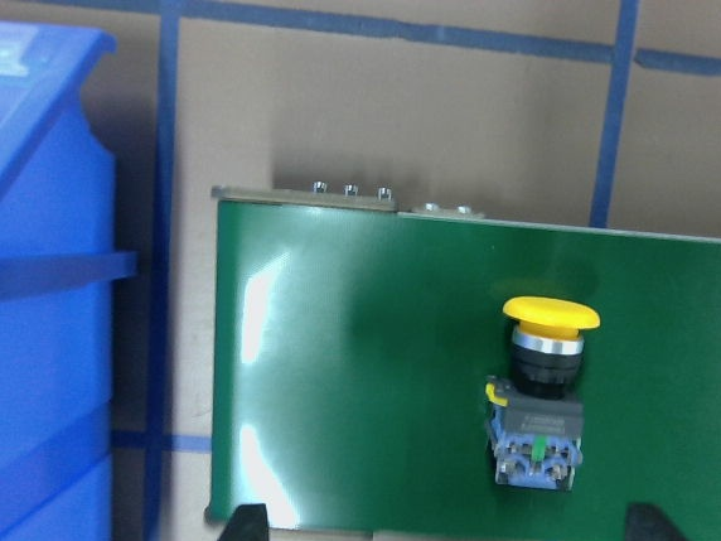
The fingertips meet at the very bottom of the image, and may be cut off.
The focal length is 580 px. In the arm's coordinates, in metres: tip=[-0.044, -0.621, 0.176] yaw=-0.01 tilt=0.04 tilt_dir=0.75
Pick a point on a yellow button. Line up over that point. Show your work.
Yellow button: at (550, 318)
Going straight down, the gripper lands at: (428, 409)
Error right in the image ≈ 0.053 m
Error up in the image ≈ 0.043 m
Image right, in the arm's axes = (cos(yaw), sin(yaw)) = (cos(-0.01), sin(-0.01)) = (1.000, -0.010)
Image up, in the arm's axes = (-sin(yaw), cos(yaw)) = (0.010, 1.000)
Move = error right × image right + error up × image up = 0.053 × (1.000, -0.010) + 0.043 × (0.010, 1.000) = (0.053, 0.042) m
Target = tip + move = (-0.044, -0.621) + (0.053, 0.042) = (0.009, -0.579) m
Length of the move = √(0.053² + 0.042²) = 0.068 m
Lined up to begin with (within 0.02 m)? 0.068 ≥ 0.02, so no
